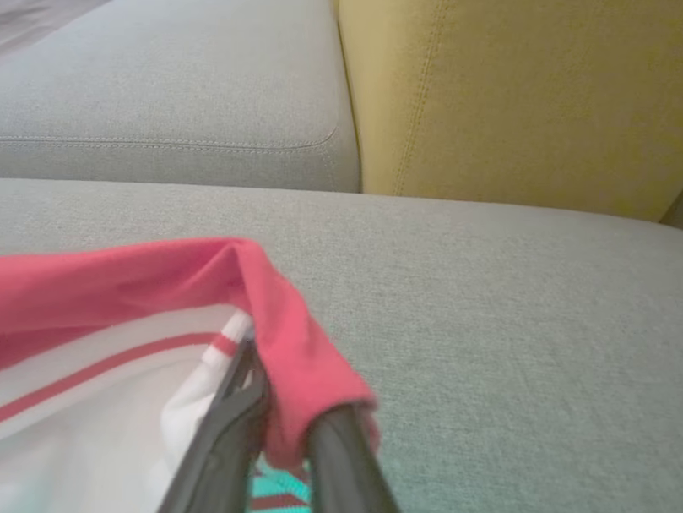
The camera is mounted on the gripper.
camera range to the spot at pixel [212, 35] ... 66.4 cm
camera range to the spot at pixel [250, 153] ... 46.2 cm
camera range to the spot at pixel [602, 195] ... 44.5 cm
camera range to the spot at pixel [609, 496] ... 15.5 cm
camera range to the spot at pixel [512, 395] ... 18.5 cm
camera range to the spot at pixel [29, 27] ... 217.9 cm
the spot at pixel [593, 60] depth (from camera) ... 36.4 cm
